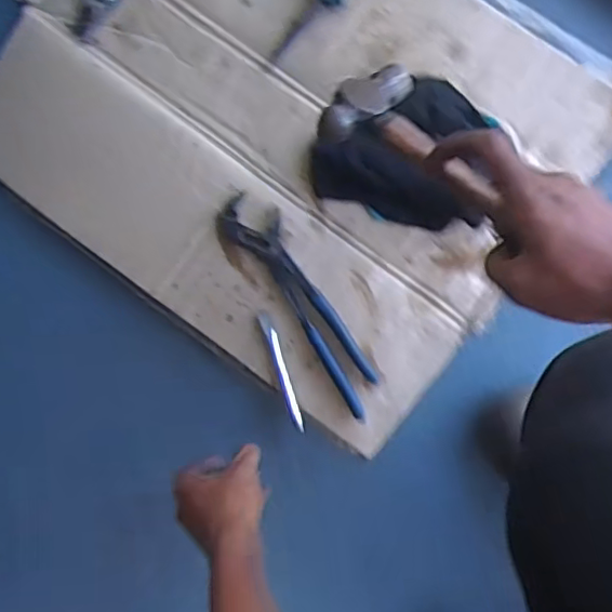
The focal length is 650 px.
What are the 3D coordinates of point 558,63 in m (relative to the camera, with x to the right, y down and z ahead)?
(0.249, -0.239, 0.637)

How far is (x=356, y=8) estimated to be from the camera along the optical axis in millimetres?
665

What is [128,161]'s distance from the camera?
2.294 ft

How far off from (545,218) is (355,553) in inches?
16.92

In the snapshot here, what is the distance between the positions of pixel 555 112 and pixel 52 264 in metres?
0.606

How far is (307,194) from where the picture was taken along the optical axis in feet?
2.254

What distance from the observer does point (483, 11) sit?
2.134ft

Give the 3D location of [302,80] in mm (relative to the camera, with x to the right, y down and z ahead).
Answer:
(-4, -240, 688)

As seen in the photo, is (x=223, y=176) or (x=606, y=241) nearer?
(x=606, y=241)

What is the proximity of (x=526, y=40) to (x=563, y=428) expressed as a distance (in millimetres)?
522

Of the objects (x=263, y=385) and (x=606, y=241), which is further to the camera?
(x=263, y=385)

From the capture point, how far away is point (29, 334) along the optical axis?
79.5 cm

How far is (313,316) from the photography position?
675mm

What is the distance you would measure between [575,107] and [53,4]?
57.0 centimetres

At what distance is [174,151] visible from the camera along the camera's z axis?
695 millimetres

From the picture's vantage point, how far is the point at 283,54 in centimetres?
68.6

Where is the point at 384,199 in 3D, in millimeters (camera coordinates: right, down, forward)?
(81, -110, 668)

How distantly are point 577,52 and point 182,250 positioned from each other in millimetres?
451

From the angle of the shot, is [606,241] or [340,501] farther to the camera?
[340,501]

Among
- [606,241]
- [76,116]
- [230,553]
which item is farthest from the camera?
[76,116]

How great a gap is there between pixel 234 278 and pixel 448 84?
29.7 cm

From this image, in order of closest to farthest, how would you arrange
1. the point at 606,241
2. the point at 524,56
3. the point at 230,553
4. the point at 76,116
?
the point at 606,241, the point at 230,553, the point at 524,56, the point at 76,116

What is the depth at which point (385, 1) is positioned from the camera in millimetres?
664
